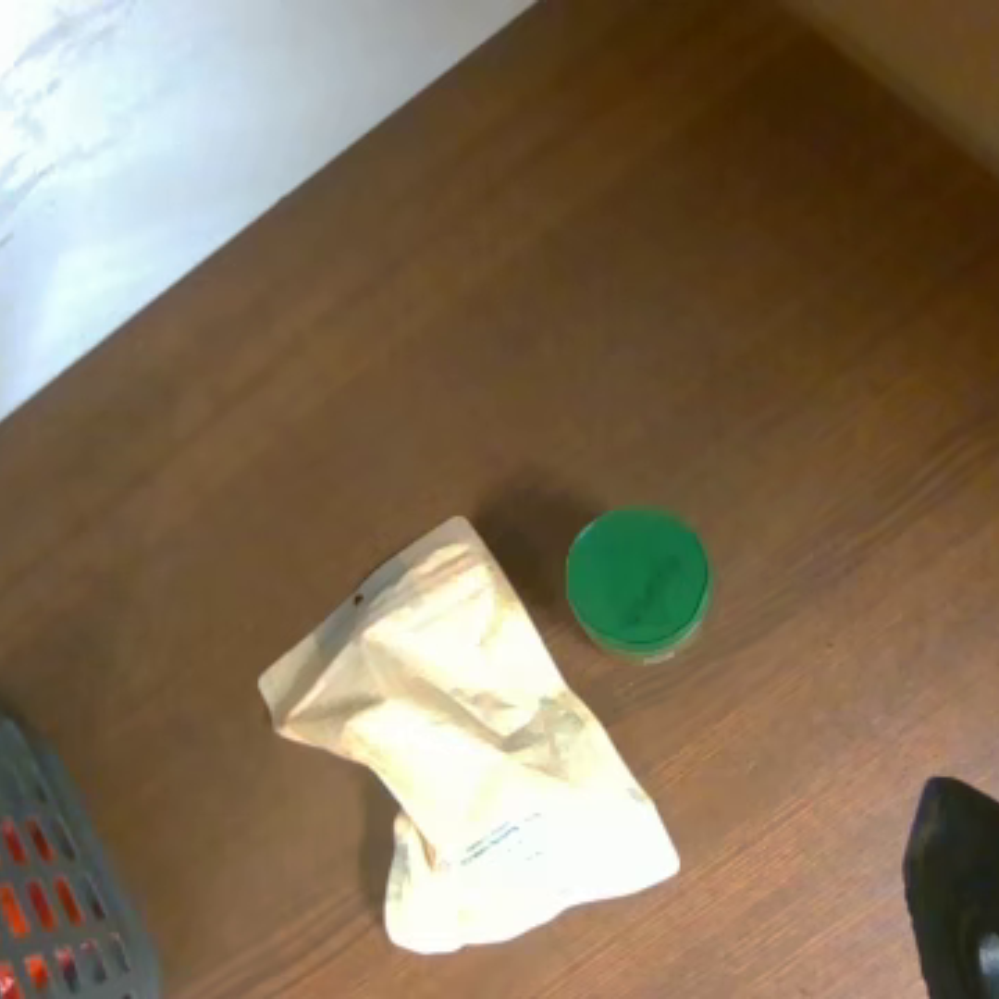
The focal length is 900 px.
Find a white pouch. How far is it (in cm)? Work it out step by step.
Location: (417, 684)
Opposite edges: (347, 602), (551, 917)
Apparent size = sqrt((551 - 347)**2 + (917 - 602)**2) = 375 px
Actual size ~ 19.7 cm
Depth = focal length * actual size / apparent size = 900 * 19.7 / 375 = 47.3 cm
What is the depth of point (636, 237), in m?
0.555
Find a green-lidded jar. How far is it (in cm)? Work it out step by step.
Location: (639, 567)
Opposite edges: (638, 509), (638, 659)
Apparent size = 659 - 509 = 150 px
Actual size ~ 6.9 cm
Depth = focal length * actual size / apparent size = 900 * 6.9 / 150 = 41.4 cm
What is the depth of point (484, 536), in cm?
52.4
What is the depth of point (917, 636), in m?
0.457
